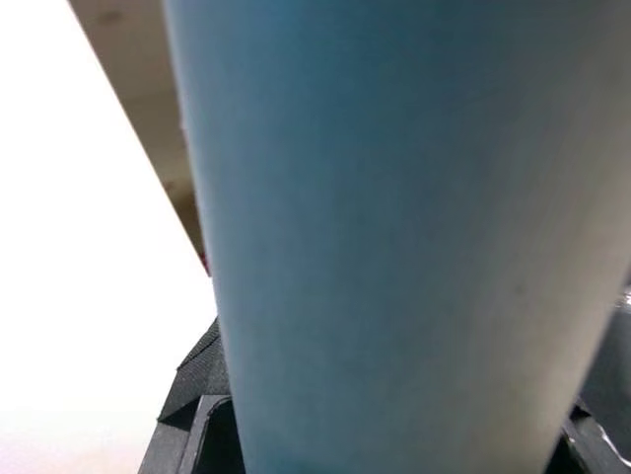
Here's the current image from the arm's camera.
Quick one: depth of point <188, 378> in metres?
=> 0.070 meters from the camera.
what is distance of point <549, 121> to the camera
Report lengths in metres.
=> It's about 0.039 meters away.
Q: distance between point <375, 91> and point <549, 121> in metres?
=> Roughly 0.018 meters.
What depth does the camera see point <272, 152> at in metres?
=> It's 0.043 meters away.
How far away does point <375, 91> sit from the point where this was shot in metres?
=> Somewhere near 0.038 meters.
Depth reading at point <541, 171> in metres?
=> Point <541, 171> sits about 0.041 meters away.
